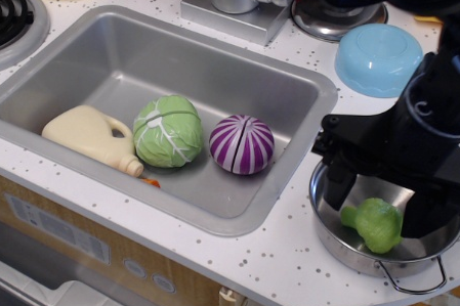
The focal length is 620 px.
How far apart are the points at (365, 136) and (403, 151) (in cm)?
2.4
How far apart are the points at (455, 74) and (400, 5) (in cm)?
9.4
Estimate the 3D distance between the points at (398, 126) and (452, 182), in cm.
4.3
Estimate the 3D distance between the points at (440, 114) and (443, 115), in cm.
0.2
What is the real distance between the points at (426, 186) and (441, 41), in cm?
9.6
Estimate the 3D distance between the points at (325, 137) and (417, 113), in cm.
6.6
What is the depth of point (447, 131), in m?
0.295
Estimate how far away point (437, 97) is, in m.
0.294
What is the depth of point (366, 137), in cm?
34.3
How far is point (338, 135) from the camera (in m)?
0.341
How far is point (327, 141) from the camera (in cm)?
35.5
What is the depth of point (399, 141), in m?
0.322
